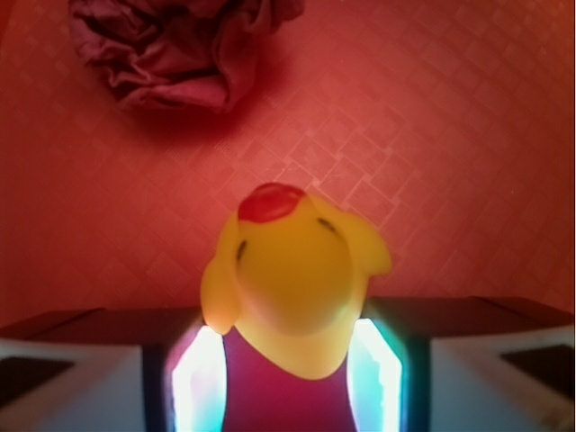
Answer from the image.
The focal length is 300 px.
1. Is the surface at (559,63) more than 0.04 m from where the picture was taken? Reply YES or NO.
YES
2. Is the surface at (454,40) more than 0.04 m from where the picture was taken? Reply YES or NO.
YES
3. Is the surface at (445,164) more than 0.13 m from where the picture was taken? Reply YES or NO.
NO
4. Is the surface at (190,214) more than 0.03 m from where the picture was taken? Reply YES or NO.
YES
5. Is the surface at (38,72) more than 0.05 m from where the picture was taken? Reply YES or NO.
YES
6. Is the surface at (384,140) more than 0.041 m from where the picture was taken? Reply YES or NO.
YES
